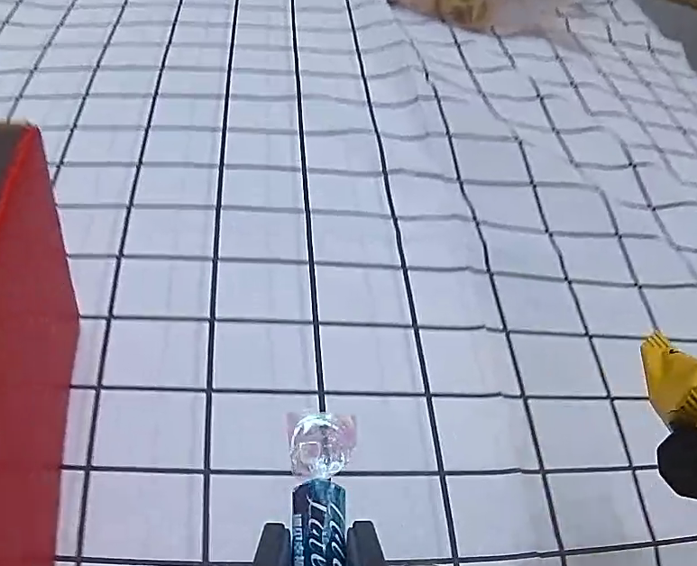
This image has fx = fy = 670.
- So how far away from us is the surface at <236, 271> in this picture, in mm?
= 320
- the camera and the surface at <252, 29> more than 400mm apart?
= yes
- For the surface at <537, 1> and the surface at <641, 498>, whose distance to the camera is larger?
= surface at <537, 1>
- In this picture, how far from the camera is the surface at <550, 533>, in mm?
= 250
- For my depth test, please say which of the surface at <250, 370> and the surface at <537, 548> is the farther object.
= surface at <250, 370>
- Based on this photo, what's the distance between the surface at <250, 370> and the surface at <236, 271>, in mm?
= 58
- Tell me how far it is between the surface at <537, 1> and the surface at <537, 548>. Answer in mm.
= 471
- What's the straight distance from the surface at <550, 533> over to the surface at <252, 29>, in mm?
= 419
